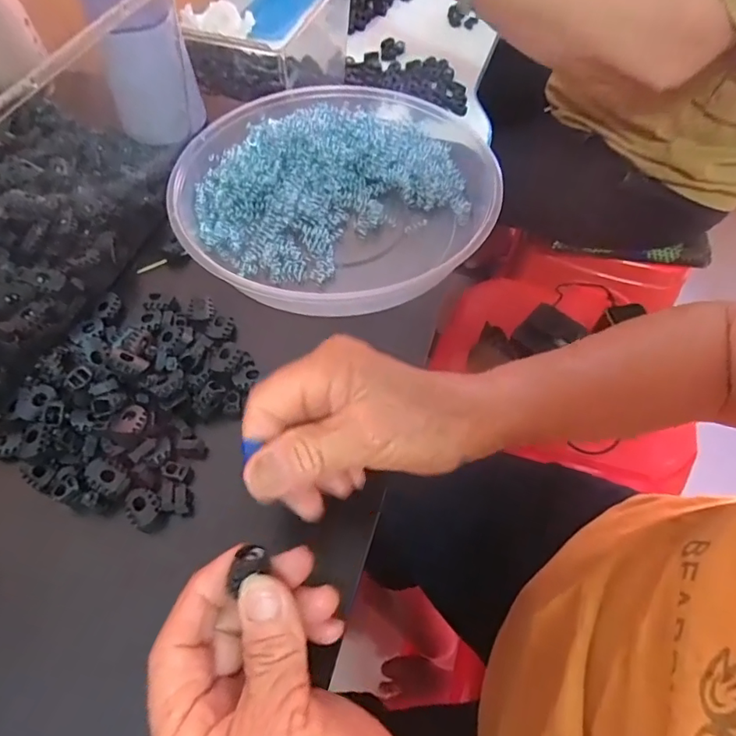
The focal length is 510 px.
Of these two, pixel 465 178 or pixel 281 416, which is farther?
pixel 465 178

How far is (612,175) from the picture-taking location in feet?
2.18

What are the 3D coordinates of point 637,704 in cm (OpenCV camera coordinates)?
(12.4, 15.5, 23.7)

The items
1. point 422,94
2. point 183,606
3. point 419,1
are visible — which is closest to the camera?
point 183,606

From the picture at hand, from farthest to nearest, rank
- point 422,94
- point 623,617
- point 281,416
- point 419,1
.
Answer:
point 419,1
point 422,94
point 623,617
point 281,416

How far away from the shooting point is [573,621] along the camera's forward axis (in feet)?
0.94

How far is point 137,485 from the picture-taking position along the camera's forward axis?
279 millimetres

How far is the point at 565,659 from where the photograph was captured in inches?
10.83

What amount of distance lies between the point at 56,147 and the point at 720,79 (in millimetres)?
652

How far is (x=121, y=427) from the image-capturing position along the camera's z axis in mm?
273

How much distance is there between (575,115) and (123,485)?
2.351ft

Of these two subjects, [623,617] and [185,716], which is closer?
[185,716]

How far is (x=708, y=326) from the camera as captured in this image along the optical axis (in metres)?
0.30

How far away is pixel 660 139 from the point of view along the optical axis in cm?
61.4

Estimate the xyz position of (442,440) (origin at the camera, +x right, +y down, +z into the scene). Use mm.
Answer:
(32, 31, 221)

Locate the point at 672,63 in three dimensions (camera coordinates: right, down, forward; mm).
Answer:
(279, -279, 467)

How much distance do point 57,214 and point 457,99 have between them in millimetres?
509

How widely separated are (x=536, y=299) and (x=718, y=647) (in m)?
0.56

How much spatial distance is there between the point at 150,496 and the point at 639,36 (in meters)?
0.54

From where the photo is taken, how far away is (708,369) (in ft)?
0.93

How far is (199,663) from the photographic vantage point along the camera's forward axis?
186 millimetres

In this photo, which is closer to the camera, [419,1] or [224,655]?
[224,655]

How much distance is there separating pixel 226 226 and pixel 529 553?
370 millimetres
